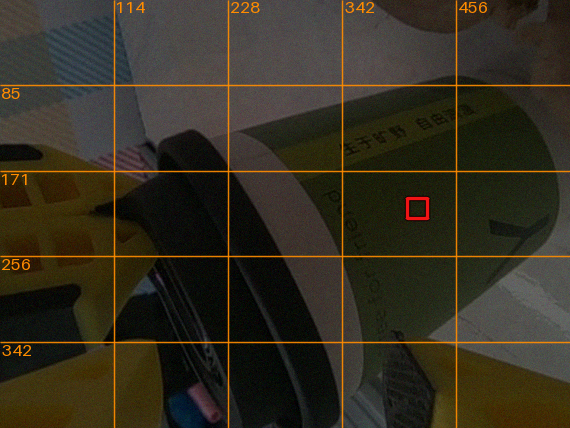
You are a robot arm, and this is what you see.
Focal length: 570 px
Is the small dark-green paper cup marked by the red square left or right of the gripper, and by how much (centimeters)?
3.6 cm to the right

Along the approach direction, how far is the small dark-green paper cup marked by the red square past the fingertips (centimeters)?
about 5.2 cm

